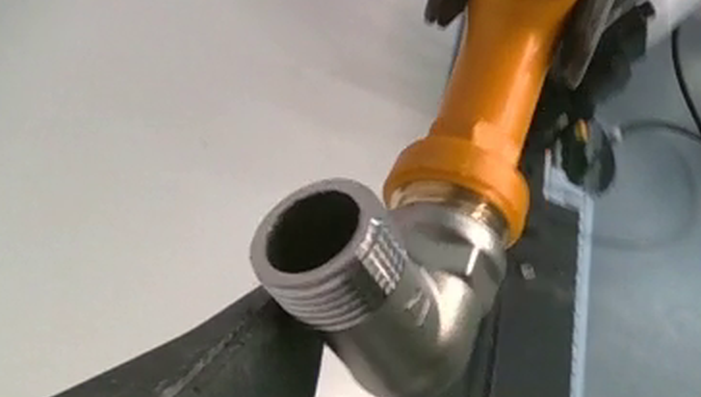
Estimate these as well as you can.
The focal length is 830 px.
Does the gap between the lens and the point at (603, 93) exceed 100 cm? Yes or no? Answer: no
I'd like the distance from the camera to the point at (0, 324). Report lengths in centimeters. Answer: about 42.4 cm
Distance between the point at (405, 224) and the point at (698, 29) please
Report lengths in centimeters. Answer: about 75.3 cm
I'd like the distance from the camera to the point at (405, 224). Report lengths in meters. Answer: about 0.149 m
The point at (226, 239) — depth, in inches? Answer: about 19.2 in
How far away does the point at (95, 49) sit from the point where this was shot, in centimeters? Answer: about 51.3 cm
